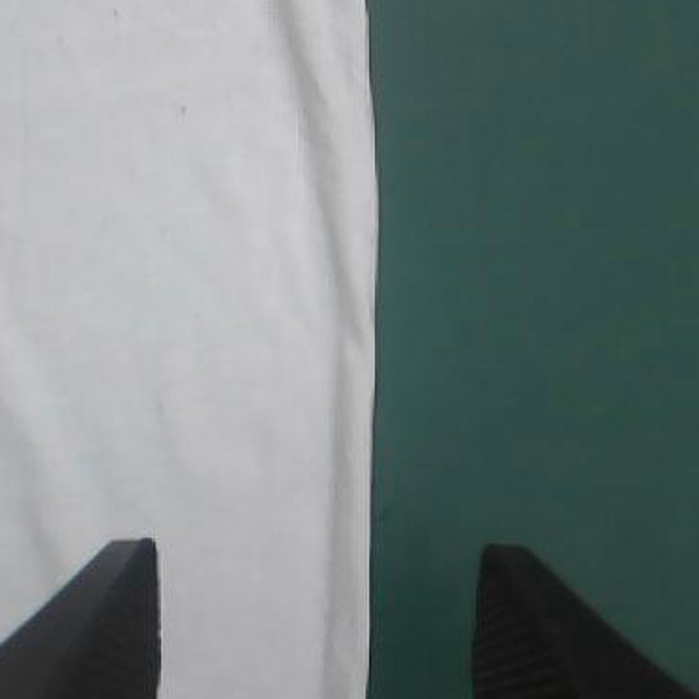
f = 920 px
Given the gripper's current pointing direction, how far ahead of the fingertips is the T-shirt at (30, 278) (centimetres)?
25.7 centimetres from the fingertips.
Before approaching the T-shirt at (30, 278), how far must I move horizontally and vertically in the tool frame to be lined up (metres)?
Move 0.113 metres left and 0.026 metres down.
